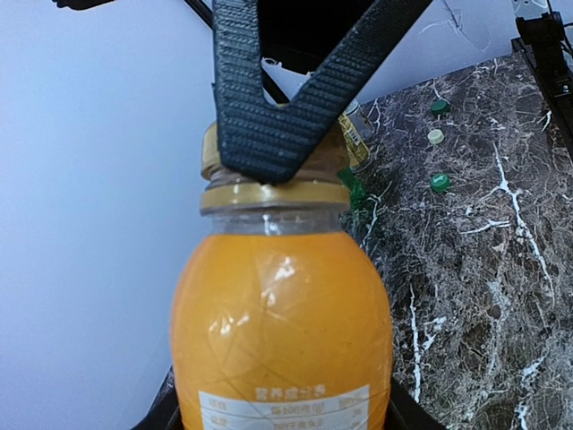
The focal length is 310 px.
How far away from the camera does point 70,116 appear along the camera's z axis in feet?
1.727

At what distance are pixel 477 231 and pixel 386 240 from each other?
14.1 centimetres

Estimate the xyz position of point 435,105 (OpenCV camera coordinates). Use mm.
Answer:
(329, -232, 561)

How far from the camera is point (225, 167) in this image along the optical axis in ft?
0.201

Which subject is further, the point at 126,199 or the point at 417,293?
the point at 126,199

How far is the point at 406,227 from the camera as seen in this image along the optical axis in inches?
17.07

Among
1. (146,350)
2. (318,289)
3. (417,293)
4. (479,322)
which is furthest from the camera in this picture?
(146,350)

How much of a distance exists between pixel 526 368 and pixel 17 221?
0.781 metres

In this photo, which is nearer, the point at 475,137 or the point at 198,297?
the point at 198,297

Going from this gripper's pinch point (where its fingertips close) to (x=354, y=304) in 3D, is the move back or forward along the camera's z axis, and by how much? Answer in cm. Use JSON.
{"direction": "back", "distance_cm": 3.1}

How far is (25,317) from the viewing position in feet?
1.363

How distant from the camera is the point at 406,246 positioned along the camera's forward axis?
1.344ft

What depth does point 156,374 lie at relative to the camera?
57.5cm

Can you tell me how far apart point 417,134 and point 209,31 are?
0.689m

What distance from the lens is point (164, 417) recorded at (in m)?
0.061

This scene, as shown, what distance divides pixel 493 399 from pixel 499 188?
0.278 metres

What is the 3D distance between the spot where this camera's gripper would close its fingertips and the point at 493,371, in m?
0.268

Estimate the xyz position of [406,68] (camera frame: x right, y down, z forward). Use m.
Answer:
(0.353, -0.407, 0.733)

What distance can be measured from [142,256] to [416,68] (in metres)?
0.838

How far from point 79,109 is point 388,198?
652 mm

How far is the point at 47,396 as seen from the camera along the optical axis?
0.406 m

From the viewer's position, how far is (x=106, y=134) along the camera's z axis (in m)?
0.585

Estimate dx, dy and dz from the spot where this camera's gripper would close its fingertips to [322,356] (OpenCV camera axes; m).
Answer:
(0.006, -0.027, -0.038)

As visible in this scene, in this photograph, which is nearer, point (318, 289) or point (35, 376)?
point (318, 289)

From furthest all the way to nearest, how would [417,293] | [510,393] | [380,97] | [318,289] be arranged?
[380,97] → [417,293] → [510,393] → [318,289]

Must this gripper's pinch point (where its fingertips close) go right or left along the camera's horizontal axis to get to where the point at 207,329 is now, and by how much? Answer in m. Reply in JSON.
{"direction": "left", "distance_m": 0.017}

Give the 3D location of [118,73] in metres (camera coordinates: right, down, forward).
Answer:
(-0.384, -0.341, 0.612)
